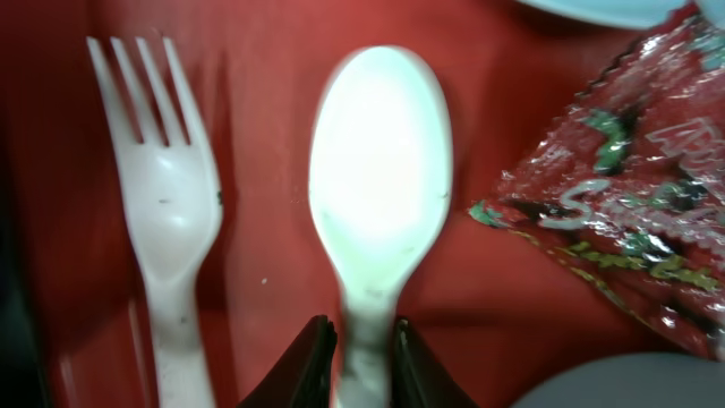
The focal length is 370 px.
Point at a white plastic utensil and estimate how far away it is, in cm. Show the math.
Position in the image: (167, 173)
Edge pixels: (128, 227), (221, 208)
Size in the image = sqrt((221 - 128)^2 + (227 - 208)^2) = 95 px
Physical size ≈ 2.5 cm
Distance = focal length * physical size / size in the image = 370 * 2.5 / 95 = 9.7 cm
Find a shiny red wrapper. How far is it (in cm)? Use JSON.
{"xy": [610, 197], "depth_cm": 8.2}
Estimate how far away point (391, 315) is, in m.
0.101
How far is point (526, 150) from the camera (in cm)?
9.1
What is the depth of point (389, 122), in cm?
8.8
